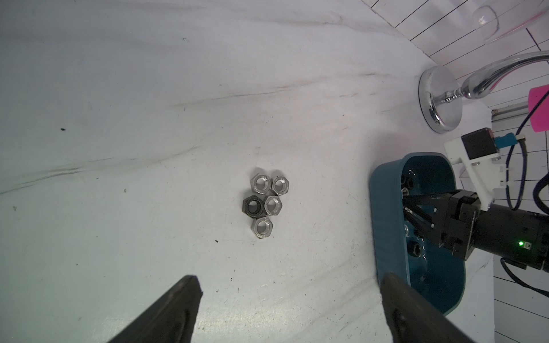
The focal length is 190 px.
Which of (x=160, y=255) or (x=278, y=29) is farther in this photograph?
(x=278, y=29)

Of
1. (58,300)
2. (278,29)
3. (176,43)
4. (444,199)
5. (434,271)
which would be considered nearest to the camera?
(58,300)

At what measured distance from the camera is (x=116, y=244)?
18.8cm

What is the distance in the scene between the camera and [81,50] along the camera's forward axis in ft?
0.623

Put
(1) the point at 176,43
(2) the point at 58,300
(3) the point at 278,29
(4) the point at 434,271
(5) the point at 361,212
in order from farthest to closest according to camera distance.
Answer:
(4) the point at 434,271, (5) the point at 361,212, (3) the point at 278,29, (1) the point at 176,43, (2) the point at 58,300

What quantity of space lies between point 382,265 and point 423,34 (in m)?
0.464

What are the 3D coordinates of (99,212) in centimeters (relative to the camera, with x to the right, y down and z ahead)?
(-16.1, 3.6, 18.5)

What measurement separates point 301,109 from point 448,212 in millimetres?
234

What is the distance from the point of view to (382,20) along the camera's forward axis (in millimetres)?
391

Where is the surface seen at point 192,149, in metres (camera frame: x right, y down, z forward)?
(-0.092, -0.023, 0.222)

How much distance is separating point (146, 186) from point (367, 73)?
0.392 m

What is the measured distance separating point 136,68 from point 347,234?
34.1 cm

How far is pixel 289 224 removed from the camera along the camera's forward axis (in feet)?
0.872

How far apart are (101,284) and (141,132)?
13.7 cm

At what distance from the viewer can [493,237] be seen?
0.218 m

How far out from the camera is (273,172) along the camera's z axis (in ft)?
0.859

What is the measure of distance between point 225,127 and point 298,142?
0.341 ft

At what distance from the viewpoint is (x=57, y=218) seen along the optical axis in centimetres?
17.4

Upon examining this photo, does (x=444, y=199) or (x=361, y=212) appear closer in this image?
(x=444, y=199)

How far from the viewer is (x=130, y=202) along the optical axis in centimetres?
19.5

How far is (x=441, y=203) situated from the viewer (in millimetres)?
248

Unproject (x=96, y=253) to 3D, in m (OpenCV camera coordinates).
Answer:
(-0.161, 0.070, 0.182)

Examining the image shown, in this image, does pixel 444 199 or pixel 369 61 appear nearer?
pixel 444 199
